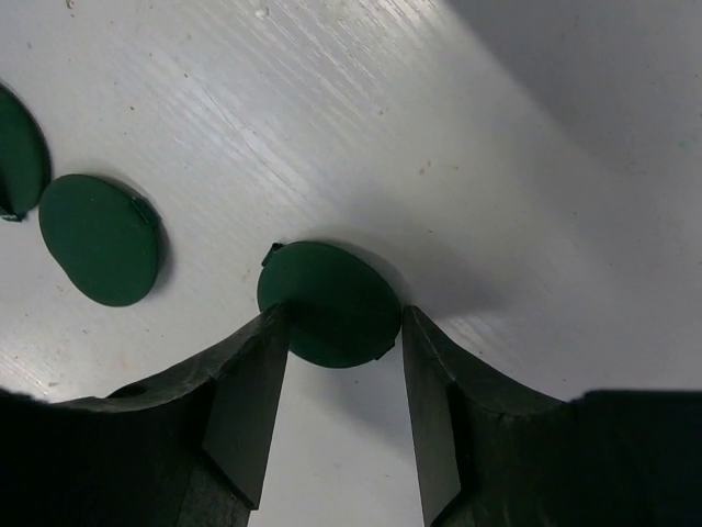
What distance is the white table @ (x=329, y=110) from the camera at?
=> Around 12 cm.
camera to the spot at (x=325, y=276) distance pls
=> Roughly 14 cm.
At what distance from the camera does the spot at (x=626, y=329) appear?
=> 13 cm from the camera.
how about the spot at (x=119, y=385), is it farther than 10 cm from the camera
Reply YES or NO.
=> YES
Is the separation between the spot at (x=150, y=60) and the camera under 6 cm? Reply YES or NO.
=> NO
